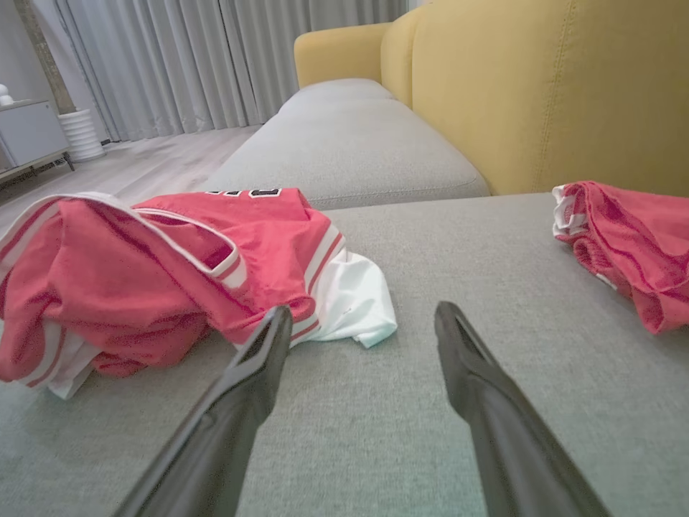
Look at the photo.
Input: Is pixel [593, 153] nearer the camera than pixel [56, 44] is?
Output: Yes.
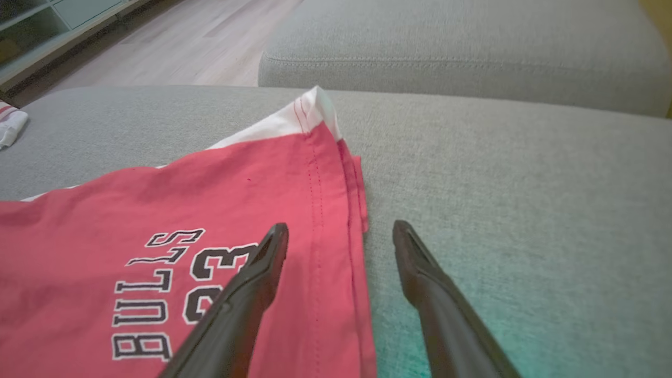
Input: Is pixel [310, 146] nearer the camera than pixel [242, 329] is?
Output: No.
